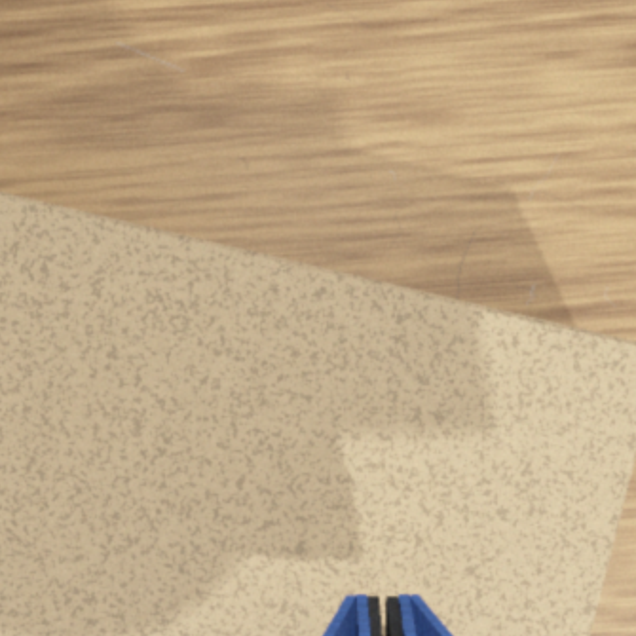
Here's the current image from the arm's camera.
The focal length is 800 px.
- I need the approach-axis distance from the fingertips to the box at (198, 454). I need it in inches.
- That'd be 1.0 in.
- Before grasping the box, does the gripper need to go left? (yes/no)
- Yes.
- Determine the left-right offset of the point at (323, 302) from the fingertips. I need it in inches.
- My estimate is 0.4 in to the left.
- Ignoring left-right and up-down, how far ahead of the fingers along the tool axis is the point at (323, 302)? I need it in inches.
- Still 1.4 in.
